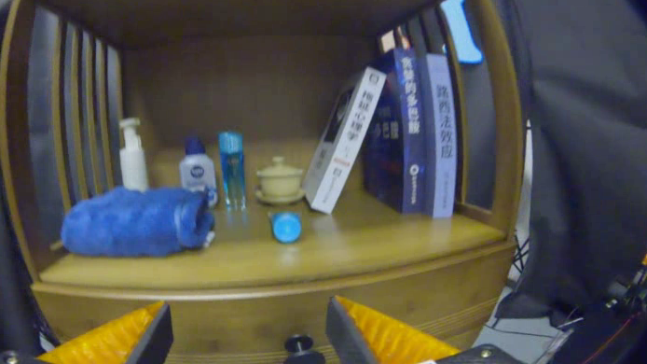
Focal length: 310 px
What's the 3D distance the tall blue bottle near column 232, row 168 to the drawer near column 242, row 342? About 33.3 cm, straight-line.
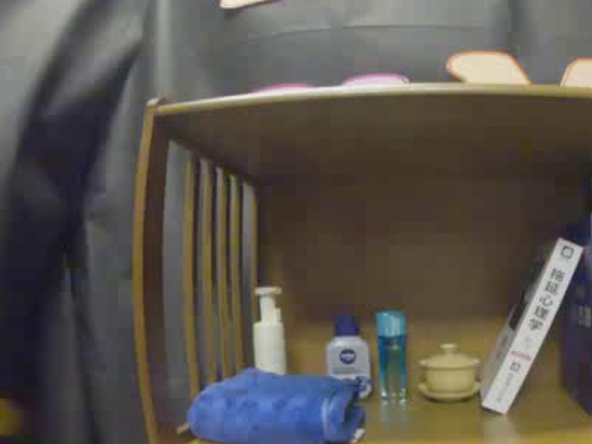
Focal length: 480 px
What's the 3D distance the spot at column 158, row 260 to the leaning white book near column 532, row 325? About 41.9 cm, straight-line.
